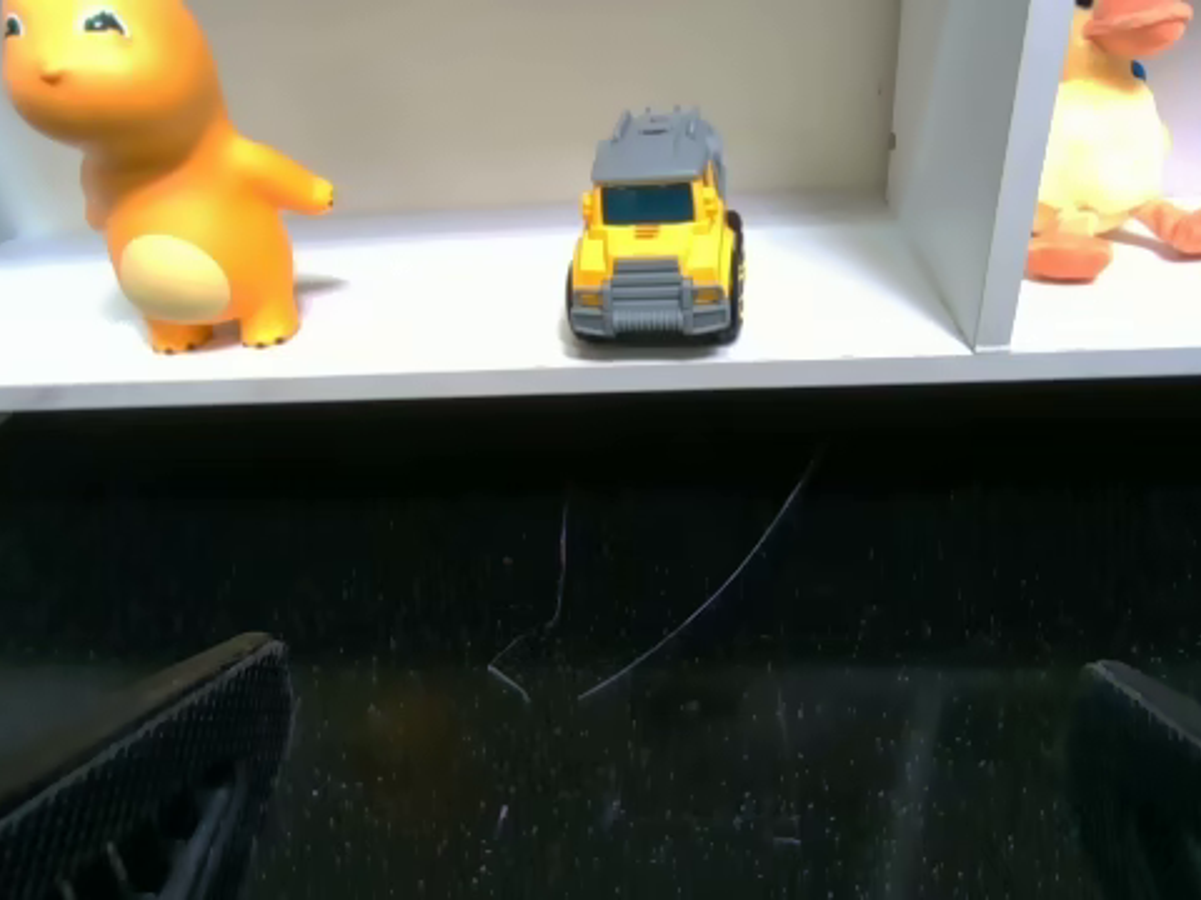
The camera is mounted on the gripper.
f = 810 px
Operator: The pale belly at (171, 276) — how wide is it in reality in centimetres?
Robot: About 4.1 centimetres
